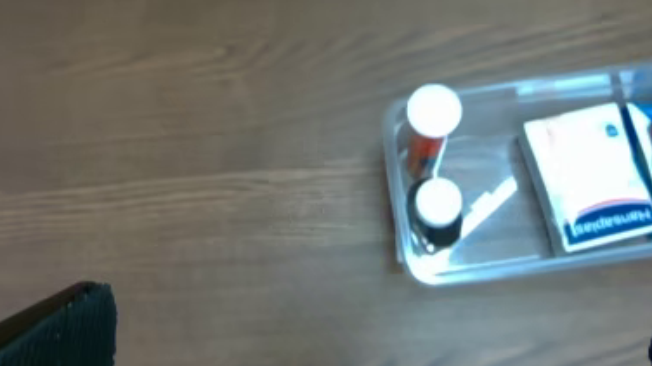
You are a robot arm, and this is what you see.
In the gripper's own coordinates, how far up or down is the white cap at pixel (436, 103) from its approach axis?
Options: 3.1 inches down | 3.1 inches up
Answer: 3.1 inches down
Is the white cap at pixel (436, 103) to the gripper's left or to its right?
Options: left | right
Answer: right
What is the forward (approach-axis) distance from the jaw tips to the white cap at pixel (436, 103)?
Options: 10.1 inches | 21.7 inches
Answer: 10.1 inches
